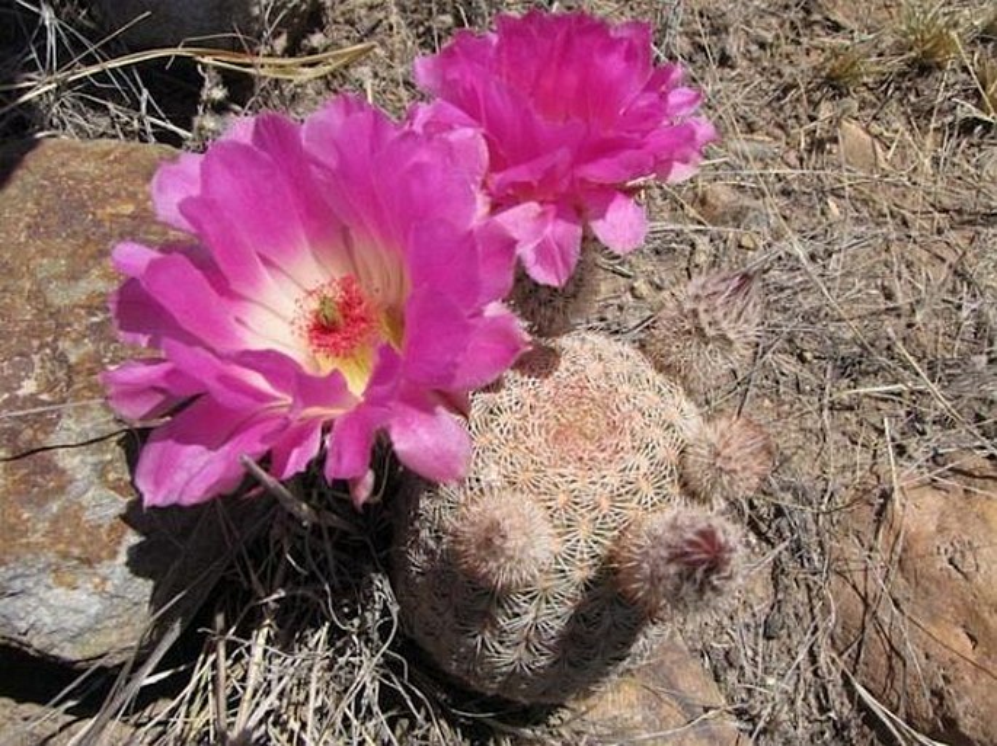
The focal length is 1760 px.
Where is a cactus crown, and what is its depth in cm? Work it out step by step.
Location: (572, 519)
Endpoints: (473, 685), (645, 362)
Apparent size = √((645 − 473)² + (685 − 362)²) = 366 px
Actual size ≈ 7.9 cm
Distance from the camera = focal length × actual size ÷ apparent size = 1760 × 7.9 ÷ 366 = 38.0 cm
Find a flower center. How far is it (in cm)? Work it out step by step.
Location: (344, 329)
Endpoints: (318, 287), (370, 374)
Apparent size = √((370 − 318)² + (374 − 287)²) = 101 px
Actual size ≈ 2.2 cm
Distance from the camera = focal length × actual size ÷ apparent size = 1760 × 2.2 ÷ 101 = 38.3 cm
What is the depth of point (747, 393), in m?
0.510
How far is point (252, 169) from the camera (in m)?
0.347
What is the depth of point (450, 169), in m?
0.334
